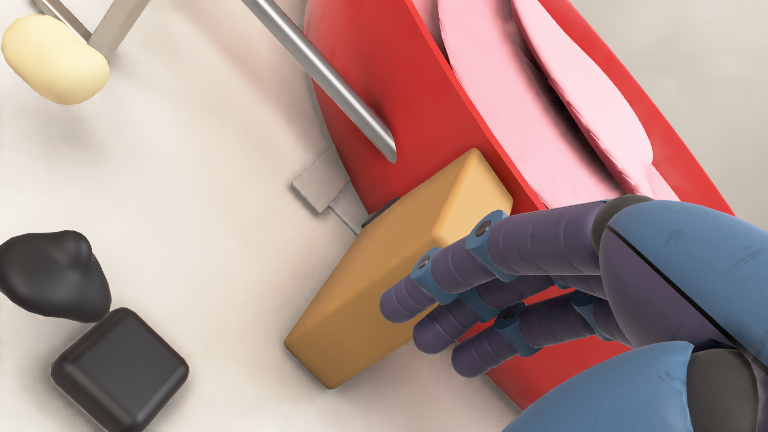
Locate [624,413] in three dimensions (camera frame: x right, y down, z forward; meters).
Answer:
(0.031, 0.025, 0.080)

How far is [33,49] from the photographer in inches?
10.17

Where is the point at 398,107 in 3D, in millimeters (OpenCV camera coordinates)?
(10, -73, 420)

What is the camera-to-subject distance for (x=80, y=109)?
0.337m

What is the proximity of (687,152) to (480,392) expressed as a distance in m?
0.733

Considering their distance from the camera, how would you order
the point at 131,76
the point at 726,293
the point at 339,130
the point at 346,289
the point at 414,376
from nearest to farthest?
the point at 726,293
the point at 346,289
the point at 131,76
the point at 414,376
the point at 339,130

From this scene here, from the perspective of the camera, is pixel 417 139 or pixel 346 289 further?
pixel 417 139

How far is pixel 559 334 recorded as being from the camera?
0.201 meters

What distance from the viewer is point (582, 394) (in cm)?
8.5

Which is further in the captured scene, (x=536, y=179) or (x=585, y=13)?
(x=585, y=13)

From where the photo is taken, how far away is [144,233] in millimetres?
321

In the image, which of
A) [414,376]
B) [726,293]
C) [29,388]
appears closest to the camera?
[726,293]

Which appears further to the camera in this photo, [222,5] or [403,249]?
[222,5]

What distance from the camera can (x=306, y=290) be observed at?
0.383 m

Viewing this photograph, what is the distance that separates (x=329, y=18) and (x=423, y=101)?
5.65 inches

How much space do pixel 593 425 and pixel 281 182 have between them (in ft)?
1.189

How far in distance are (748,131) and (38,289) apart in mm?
2081

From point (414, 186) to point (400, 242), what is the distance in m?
0.113

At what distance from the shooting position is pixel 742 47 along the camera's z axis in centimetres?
178.1

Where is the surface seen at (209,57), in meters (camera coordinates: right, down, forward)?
(-0.126, -0.114, 0.449)

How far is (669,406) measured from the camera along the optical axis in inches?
3.05

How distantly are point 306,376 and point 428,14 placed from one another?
0.401 metres

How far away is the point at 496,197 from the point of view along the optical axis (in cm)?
35.5
